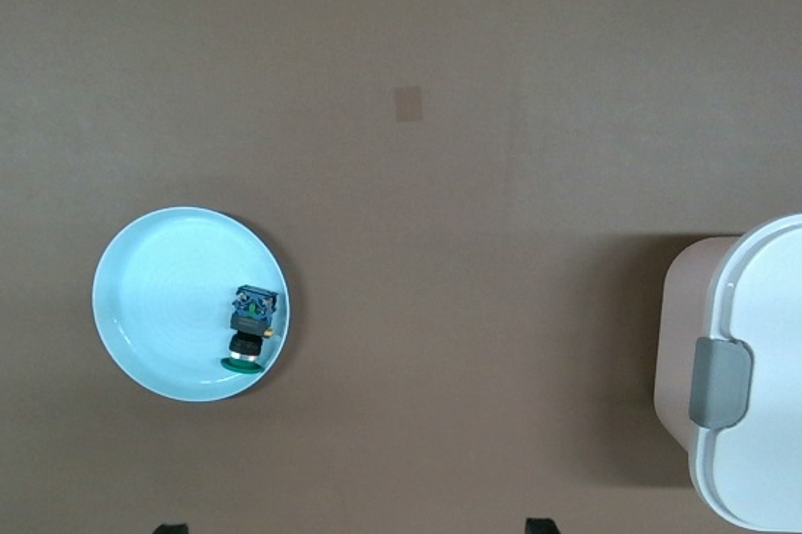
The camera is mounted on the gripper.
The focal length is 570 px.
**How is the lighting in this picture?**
The lighting is rather dim, with soft shadows to the right of the plate and to the left of the container.

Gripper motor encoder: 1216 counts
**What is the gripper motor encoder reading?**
1216 counts

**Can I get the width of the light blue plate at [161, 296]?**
186 mm or so.

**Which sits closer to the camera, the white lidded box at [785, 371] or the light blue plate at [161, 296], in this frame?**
Should be the white lidded box.

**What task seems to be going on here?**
Picking up or placing a small part

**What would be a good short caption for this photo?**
Tabletop with plate and lidded container

